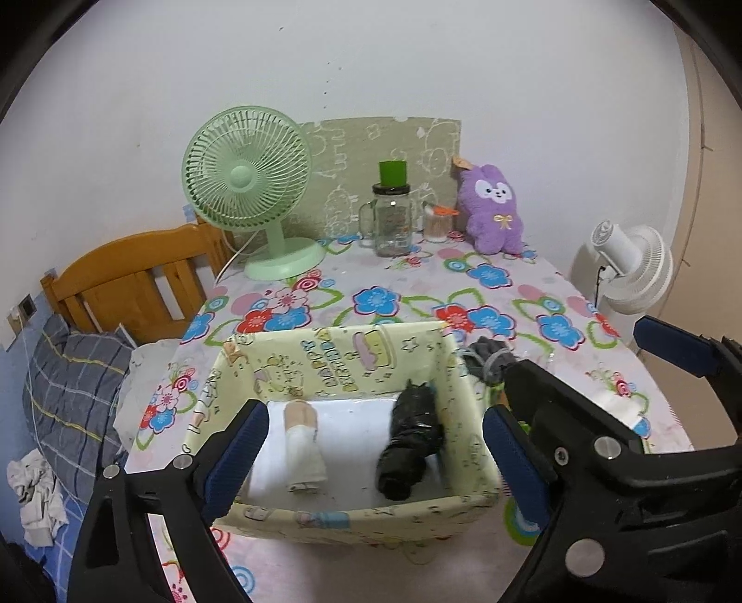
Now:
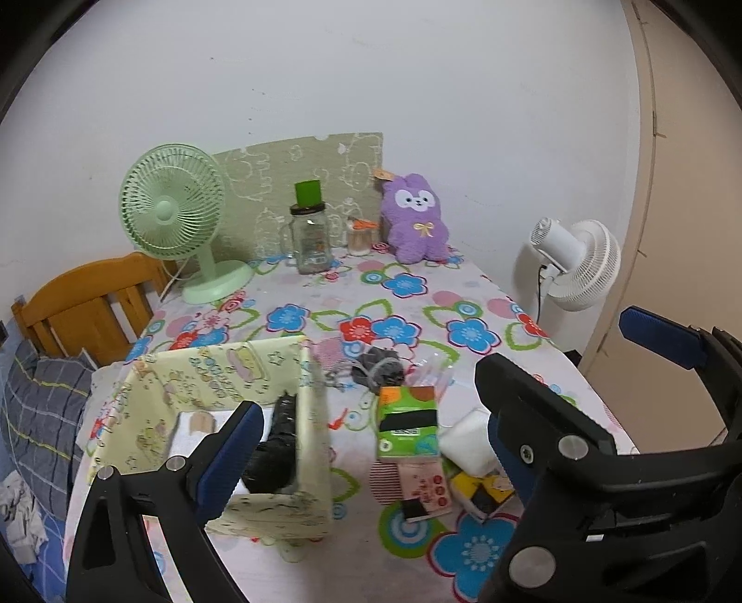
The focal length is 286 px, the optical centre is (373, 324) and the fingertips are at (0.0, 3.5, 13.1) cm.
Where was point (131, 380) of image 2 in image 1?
[220, 366]
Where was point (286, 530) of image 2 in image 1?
[434, 532]
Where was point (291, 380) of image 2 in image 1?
[418, 369]
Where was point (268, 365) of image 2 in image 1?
[399, 352]
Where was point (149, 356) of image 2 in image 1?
[243, 338]
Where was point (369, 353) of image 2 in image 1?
[480, 342]
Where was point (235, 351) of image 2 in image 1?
[363, 335]
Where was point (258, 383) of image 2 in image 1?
[380, 371]
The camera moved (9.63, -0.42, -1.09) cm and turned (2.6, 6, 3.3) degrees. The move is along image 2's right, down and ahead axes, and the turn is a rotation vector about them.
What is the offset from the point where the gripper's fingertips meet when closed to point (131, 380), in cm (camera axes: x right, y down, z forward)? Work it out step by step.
Match in image 1: (220, 366)
Lens distortion: too large to triangulate
Estimated depth ≈ 20.2 cm
Right of the camera ≈ -24.0 cm
Down from the camera ≈ 5.6 cm
Offset = (right, down, depth) − fingertips = (-24.0, 5.6, 20.2) − (0.0, 3.5, 13.1) = (-24.0, 2.1, 7.1) cm
Between the fingers? no
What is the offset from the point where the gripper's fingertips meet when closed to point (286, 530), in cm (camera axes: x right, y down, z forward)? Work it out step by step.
Match in image 1: (434, 532)
Lens distortion: too large to triangulate
Estimated depth ≈ 15.8 cm
Right of the camera ≈ -6.3 cm
Down from the camera ≈ 14.7 cm
Offset = (right, down, depth) − fingertips = (-6.3, 14.7, 15.8) − (0.0, 3.5, 13.1) = (-6.3, 11.2, 2.7) cm
Between the fingers? no
